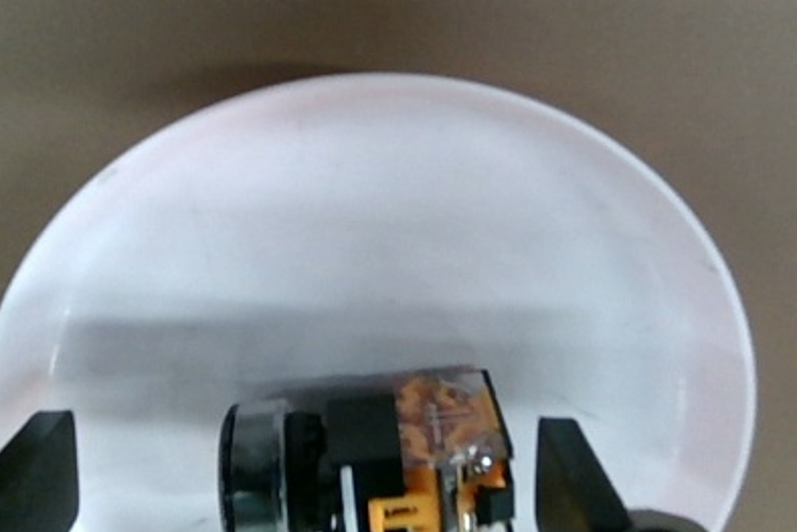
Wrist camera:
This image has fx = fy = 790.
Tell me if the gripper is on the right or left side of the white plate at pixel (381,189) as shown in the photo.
left
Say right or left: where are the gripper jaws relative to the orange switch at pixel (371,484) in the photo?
left
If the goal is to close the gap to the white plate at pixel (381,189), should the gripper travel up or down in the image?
up
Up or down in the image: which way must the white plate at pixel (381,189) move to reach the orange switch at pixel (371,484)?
down
